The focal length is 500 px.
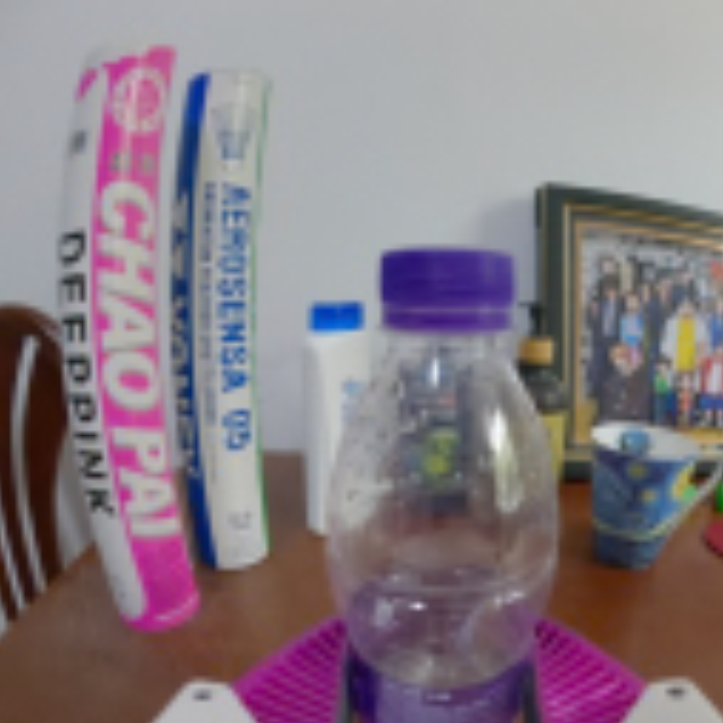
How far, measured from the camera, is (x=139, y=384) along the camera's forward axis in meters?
0.276

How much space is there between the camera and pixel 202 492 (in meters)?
0.364

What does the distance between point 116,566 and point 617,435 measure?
1.350ft

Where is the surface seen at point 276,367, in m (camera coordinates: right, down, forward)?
(-0.111, 0.005, 0.639)

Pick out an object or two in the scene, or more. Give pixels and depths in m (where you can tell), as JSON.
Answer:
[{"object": "pink-and-white box", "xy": [139, 333], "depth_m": 0.273}, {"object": "clear bottle", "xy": [441, 560]}, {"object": "blue mug", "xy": [651, 486], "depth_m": 0.313}]

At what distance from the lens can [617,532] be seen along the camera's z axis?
0.337m

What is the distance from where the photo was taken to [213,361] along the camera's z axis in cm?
34.6

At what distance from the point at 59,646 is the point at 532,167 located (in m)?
0.688

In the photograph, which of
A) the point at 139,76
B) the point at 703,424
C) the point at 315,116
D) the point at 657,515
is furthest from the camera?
the point at 315,116

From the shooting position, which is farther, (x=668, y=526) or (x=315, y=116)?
(x=315, y=116)

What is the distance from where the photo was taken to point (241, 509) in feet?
1.213

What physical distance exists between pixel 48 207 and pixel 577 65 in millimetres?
797

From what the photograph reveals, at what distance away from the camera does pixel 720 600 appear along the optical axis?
27.3 centimetres

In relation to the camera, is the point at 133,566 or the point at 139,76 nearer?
the point at 139,76

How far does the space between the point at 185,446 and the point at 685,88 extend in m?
0.771

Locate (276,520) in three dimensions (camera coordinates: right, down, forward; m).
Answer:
(-0.085, 0.148, 0.453)

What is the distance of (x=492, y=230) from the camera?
1.929ft

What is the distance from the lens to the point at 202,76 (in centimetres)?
31.3
